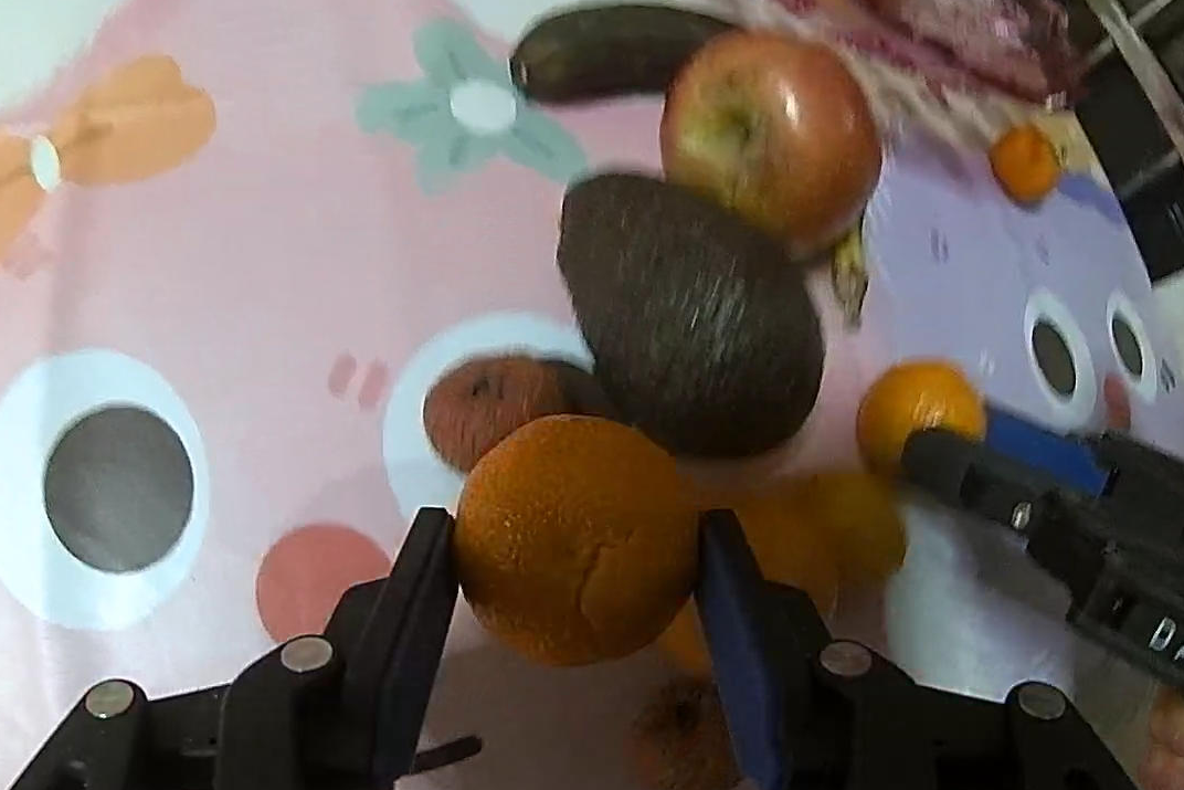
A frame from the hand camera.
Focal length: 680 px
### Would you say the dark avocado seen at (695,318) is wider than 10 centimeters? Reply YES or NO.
NO

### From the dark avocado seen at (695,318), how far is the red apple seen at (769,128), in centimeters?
Approximately 6.3 centimeters.

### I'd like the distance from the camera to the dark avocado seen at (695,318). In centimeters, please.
Depth: 14.3 centimeters.

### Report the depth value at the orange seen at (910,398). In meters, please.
I'd say 0.177 meters.

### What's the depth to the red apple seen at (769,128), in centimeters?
Roughly 16.7 centimeters.

